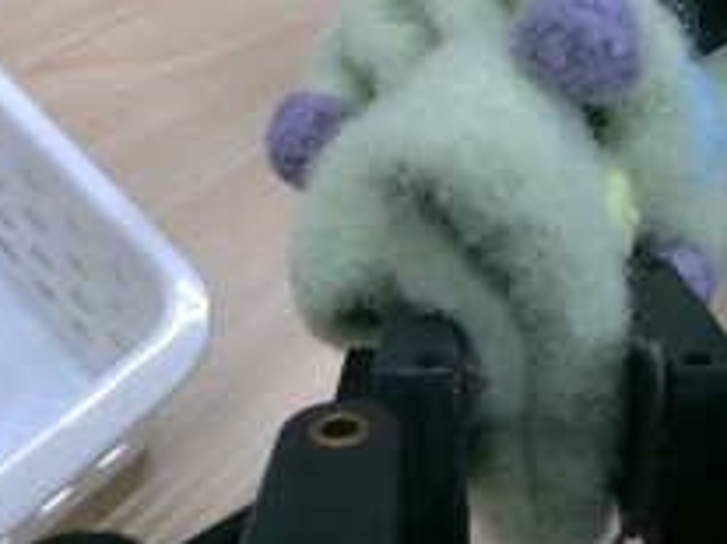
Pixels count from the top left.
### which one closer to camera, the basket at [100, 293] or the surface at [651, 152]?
The surface at [651, 152]

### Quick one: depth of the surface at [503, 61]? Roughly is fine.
105 millimetres

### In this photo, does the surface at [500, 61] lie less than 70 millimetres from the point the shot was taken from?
No

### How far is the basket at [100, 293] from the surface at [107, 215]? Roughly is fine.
29 millimetres

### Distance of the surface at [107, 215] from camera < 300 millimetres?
Yes

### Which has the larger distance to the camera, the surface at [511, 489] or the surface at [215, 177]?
The surface at [215, 177]

